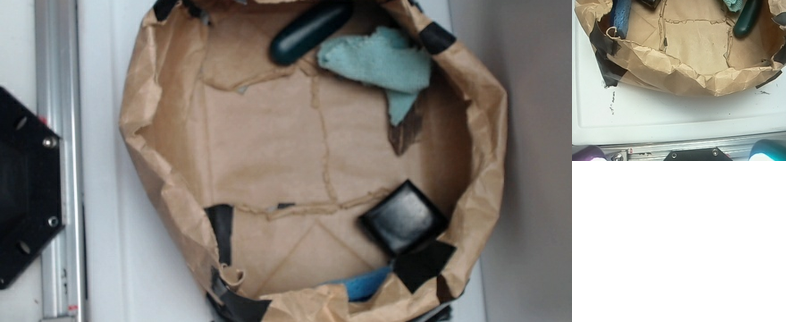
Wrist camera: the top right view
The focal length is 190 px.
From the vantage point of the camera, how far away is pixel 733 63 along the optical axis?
0.962ft

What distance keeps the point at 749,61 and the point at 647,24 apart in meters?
0.173

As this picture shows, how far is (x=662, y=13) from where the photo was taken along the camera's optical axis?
30.3cm

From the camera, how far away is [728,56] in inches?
11.63

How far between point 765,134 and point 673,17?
0.237 m

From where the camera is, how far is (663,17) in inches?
11.96

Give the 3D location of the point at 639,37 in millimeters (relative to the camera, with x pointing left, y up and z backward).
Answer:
(64, 68, -299)

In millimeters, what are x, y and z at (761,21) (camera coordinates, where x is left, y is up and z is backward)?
(-128, 92, -293)

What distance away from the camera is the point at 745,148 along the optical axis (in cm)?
28.1

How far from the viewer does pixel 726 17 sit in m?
0.303

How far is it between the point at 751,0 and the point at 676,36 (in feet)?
0.418

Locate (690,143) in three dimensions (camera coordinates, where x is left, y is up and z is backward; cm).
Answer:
(-1.8, -9.6, -28.2)

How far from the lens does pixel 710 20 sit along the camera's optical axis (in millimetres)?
305

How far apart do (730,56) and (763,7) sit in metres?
0.090

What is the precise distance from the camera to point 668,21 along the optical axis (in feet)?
0.994

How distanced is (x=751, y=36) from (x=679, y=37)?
0.373 feet

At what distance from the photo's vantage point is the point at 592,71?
29.1 centimetres
